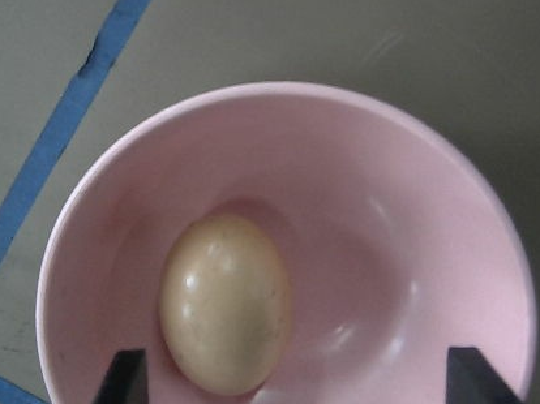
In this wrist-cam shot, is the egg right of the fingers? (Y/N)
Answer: N.
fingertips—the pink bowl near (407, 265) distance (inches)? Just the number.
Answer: 2.3
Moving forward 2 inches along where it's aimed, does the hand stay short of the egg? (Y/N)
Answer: N.
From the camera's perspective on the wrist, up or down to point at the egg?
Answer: up
